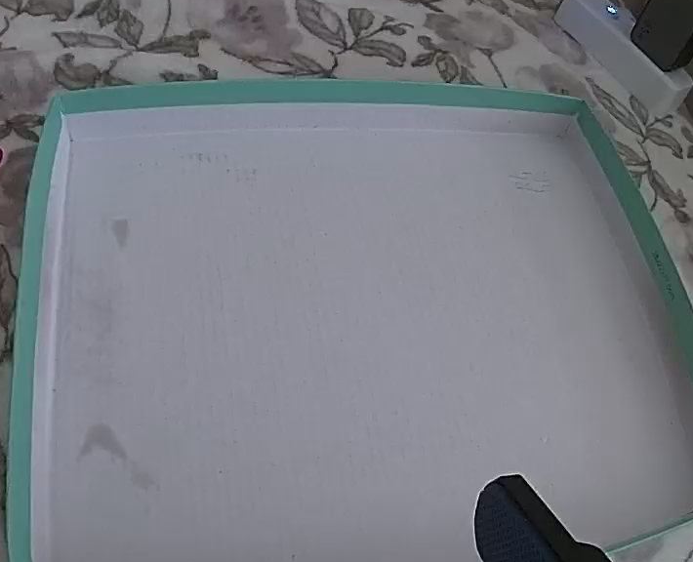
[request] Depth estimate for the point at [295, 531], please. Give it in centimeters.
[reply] 20.1 centimeters
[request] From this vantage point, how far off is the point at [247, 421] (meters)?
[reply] 0.219 meters
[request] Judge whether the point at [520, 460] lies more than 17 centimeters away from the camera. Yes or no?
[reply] Yes
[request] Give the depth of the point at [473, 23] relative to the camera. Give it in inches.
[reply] 15.7 inches
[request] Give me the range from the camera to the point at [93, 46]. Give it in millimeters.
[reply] 319 millimeters
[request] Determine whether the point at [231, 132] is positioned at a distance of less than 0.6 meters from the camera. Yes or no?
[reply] Yes
